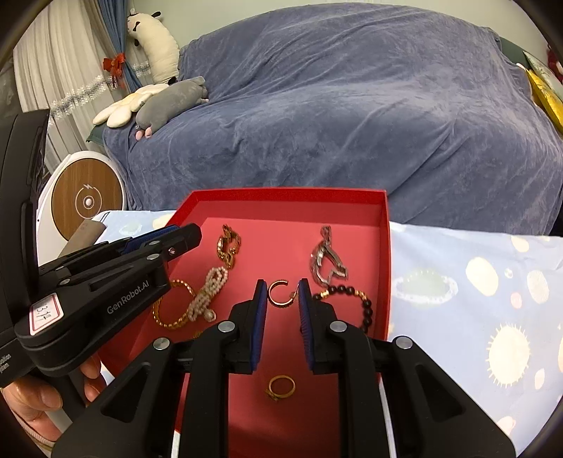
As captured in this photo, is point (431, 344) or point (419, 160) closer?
point (431, 344)

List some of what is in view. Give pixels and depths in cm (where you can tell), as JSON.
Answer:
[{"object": "gold ring", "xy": [280, 387]}, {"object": "gold watch", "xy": [229, 245], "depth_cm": 25.1}, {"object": "pearl bracelet", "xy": [208, 294]}, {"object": "light blue sun-print cloth", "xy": [475, 299]}, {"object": "silver watch", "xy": [327, 262], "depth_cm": 20.6}, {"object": "dark bead bracelet", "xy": [352, 299]}]

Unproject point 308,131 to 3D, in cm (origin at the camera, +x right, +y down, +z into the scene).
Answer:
(7.6, -28.3, 58.2)

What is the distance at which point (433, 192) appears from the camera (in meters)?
0.521

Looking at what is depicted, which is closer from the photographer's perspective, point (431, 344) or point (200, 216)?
point (431, 344)

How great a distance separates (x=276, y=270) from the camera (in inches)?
8.52

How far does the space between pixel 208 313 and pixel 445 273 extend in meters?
0.234

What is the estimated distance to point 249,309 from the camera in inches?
3.73

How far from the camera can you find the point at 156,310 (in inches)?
7.97

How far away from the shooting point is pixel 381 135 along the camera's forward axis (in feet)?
1.677

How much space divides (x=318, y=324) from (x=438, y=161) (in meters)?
0.632

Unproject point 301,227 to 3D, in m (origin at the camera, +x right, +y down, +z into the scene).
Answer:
(0.023, -0.002, 0.247)

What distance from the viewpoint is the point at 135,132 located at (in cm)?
88.2

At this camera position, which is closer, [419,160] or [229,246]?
[229,246]

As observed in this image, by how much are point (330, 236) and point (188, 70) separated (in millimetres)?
1492

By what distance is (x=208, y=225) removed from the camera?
0.289m

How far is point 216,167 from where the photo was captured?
752 mm

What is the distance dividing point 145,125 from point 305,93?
2.589ft
